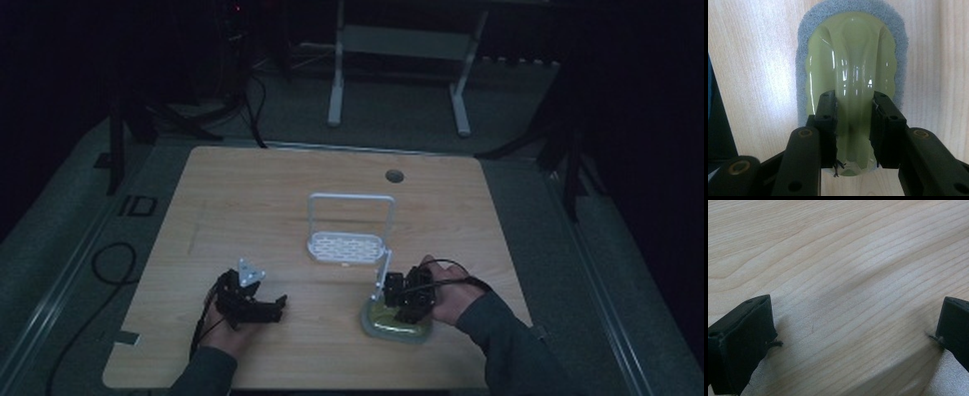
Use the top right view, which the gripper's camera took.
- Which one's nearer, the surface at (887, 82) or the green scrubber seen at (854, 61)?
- The green scrubber seen at (854, 61)
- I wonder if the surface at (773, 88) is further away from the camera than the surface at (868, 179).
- No
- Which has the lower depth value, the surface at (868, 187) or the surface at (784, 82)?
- The surface at (784, 82)
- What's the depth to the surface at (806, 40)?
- 15.1 cm
